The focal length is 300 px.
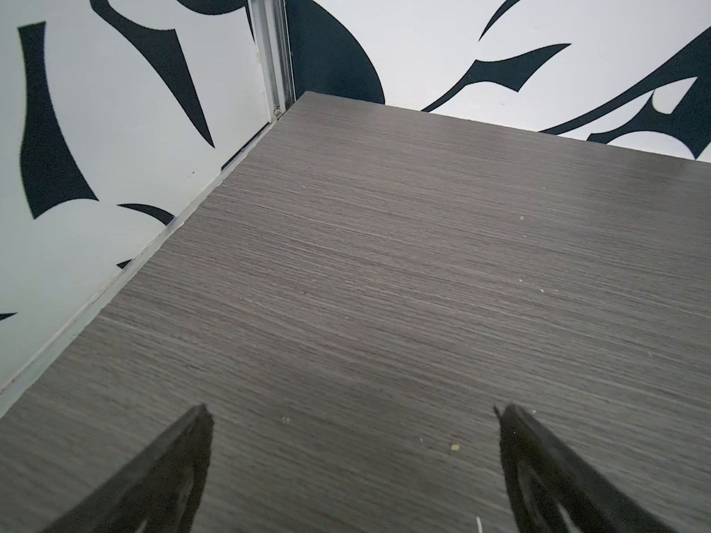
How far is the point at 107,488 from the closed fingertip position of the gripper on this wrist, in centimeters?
6.0

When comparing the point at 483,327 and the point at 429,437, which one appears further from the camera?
the point at 483,327

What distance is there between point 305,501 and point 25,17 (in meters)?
0.31

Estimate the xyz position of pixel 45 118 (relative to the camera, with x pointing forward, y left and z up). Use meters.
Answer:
(0.202, 0.217, 0.096)

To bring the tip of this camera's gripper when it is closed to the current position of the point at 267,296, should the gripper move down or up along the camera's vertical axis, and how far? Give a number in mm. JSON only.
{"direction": "up", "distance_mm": 28}

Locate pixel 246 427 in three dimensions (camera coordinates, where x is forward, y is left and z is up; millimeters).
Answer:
(159, 57, -79)

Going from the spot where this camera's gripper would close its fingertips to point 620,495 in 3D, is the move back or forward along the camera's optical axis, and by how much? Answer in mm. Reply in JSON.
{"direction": "back", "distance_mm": 32}

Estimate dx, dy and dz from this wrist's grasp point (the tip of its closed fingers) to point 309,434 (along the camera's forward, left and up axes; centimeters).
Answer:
(6.2, 2.2, -3.4)

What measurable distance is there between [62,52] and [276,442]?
0.931 ft

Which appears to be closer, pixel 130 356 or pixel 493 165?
pixel 130 356

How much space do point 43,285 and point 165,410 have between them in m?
0.15

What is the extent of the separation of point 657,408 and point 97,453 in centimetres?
29.8

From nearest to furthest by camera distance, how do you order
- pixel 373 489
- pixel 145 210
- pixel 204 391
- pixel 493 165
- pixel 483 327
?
pixel 373 489 < pixel 204 391 < pixel 483 327 < pixel 145 210 < pixel 493 165

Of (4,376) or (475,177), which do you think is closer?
(4,376)

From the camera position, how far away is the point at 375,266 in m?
0.23

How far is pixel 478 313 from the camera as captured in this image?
205 millimetres

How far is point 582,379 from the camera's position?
179 millimetres

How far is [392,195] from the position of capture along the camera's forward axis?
0.924 ft

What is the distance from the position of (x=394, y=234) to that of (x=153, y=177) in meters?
0.24

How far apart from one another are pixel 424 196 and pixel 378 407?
185 millimetres

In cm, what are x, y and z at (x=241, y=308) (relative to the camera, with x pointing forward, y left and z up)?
(20.2, 7.7, -2.6)

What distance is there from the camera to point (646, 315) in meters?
0.21

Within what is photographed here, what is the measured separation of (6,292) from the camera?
0.20m

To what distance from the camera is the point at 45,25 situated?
7.49 inches

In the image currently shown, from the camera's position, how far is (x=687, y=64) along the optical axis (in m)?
0.31

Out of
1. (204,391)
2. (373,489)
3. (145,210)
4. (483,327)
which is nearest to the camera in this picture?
(373,489)

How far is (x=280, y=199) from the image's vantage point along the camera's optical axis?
27.3 cm
